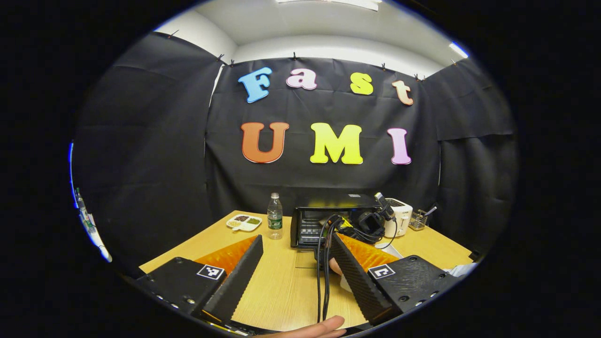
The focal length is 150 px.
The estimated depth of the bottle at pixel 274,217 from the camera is 0.530 meters.
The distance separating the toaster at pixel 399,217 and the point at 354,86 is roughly 1.017 meters.
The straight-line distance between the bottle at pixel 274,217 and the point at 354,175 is 0.586 meters.
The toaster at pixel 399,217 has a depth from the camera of 0.470 meters.
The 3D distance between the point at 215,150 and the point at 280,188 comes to 0.506 meters.
